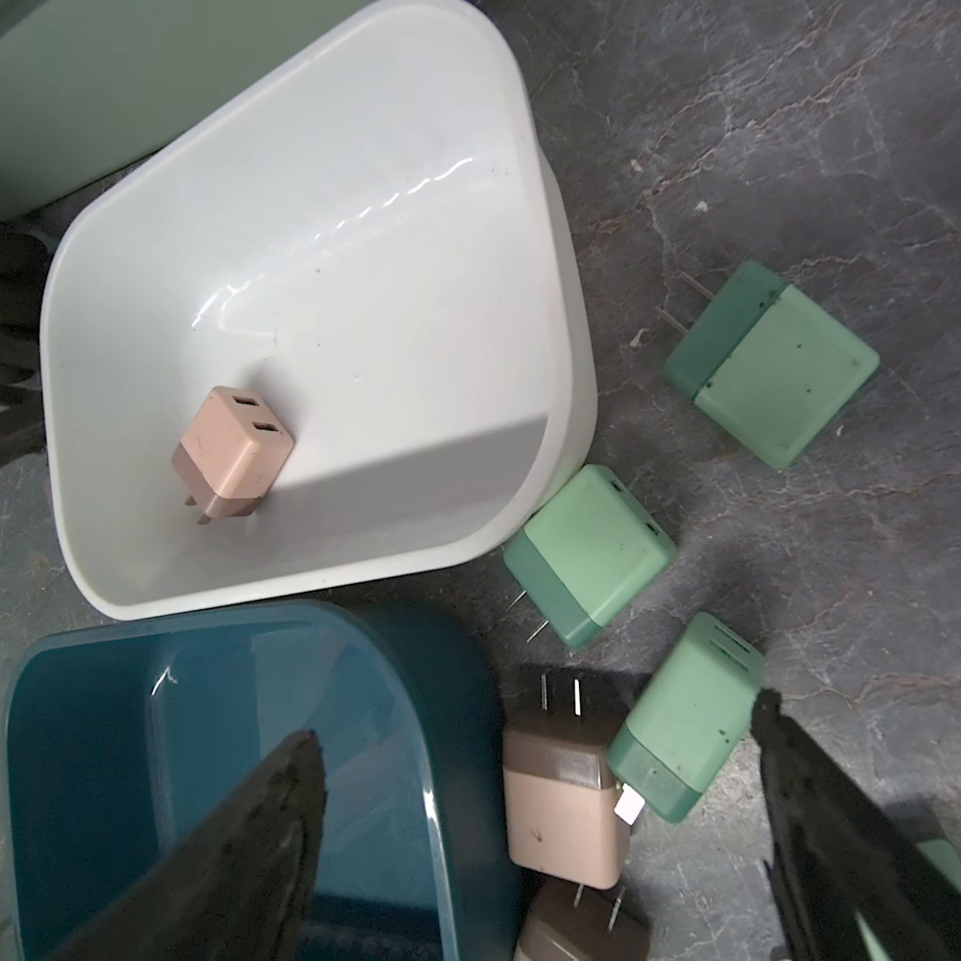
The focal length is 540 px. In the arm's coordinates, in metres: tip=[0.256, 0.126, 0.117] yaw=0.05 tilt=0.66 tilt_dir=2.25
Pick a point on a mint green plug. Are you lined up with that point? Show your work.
Mint green plug: at (685, 729)
Going straight down, the gripper lands at: (665, 637)
Offset right in the image ≈ 0.013 m
Offset up in the image ≈ -0.014 m
Image right, in the arm's axes = (cos(yaw), sin(yaw)) = (cos(0.05), sin(0.05)) = (0.999, 0.050)
Image up, in the arm's axes = (-sin(yaw), cos(yaw)) = (-0.050, 0.999)
Move = offset right * image right + offset up * image up = 0.013 * (0.999, 0.050) + (-0.014) * (-0.050, 0.999) = (0.014, -0.013) m
New position = tip + move = (0.256, 0.126) + (0.014, -0.013) = (0.270, 0.113) m
Distance to move = sqrt(0.014^2 + (-0.013)^2) = 0.019 m
Lined up (within 0.02 m)? 0.019 < 0.02, so yes
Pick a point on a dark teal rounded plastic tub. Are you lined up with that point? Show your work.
Dark teal rounded plastic tub: at (150, 709)
Going straight down, the gripper lands at: (665, 637)
Offset right in the image ≈ -0.290 m
Offset up in the image ≈ -0.067 m
Image right, in the arm's axes = (cos(yaw), sin(yaw)) = (cos(0.05), sin(0.05)) = (0.999, 0.050)
Image up, in the arm's axes = (-sin(yaw), cos(yaw)) = (-0.050, 0.999)
Move = offset right * image right + offset up * image up = -0.290 * (0.999, 0.050) + (-0.067) * (-0.050, 0.999) = (-0.286, -0.081) m
New position = tip + move = (0.256, 0.126) + (-0.286, -0.081) = (-0.030, 0.045) m
Distance to move = sqrt((-0.286)^2 + (-0.081)^2) = 0.297 m
Lined up (within 0.02 m)? 0.297 >= 0.02, so no
